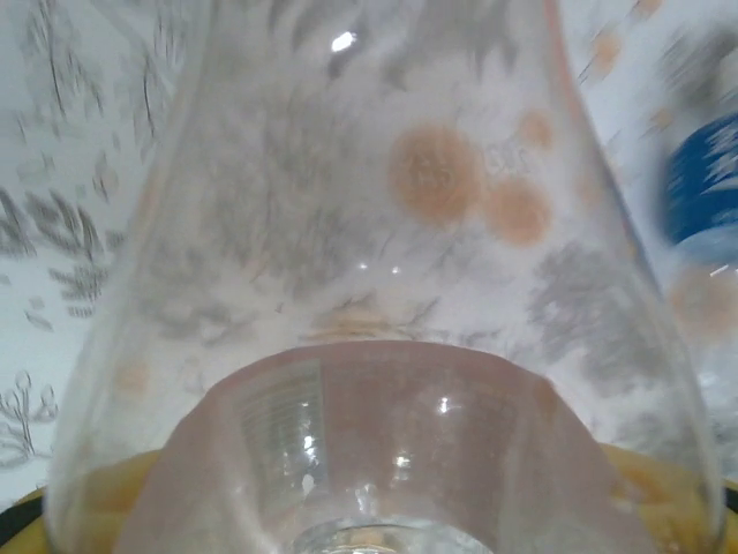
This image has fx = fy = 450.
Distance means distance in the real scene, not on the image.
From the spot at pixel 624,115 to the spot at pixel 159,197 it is 0.200 m.
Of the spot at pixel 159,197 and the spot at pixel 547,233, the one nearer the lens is the spot at pixel 159,197.
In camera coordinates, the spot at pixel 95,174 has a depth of 0.156 m.
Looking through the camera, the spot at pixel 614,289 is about 0.202 m away.
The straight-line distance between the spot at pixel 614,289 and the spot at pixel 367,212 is 0.118 m.
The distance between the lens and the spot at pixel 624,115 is 0.202 m.
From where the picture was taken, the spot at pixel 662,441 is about 0.208 m away.
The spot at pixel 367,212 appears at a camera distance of 0.177 m.
